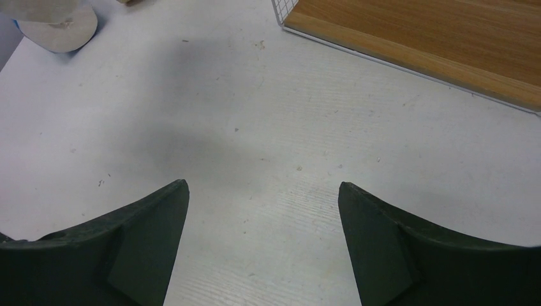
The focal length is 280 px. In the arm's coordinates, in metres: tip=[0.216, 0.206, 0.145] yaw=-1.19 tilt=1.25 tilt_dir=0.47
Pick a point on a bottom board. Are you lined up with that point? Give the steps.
Bottom board: pixel (446, 39)
Going straight down, the gripper lands at: (304, 220)
Offset right in the picture ≈ 0.164 m
Offset up in the picture ≈ 0.181 m
Picture right, in the arm's axes = (cos(yaw), sin(yaw)) = (cos(-1.19), sin(-1.19)) = (0.372, -0.928)
Picture up, in the arm's axes = (-sin(yaw), cos(yaw)) = (0.928, 0.372)
Move = offset right × picture right + offset up × picture up = 0.164 × (0.372, -0.928) + 0.181 × (0.928, 0.372) = (0.229, -0.085) m
New position = tip + move = (0.216, 0.206) + (0.229, -0.085) = (0.445, 0.121) m
Length of the move = √(0.229² + (-0.085)²) = 0.244 m
Lined up (within 0.02 m)? 0.244 ≥ 0.02, so no
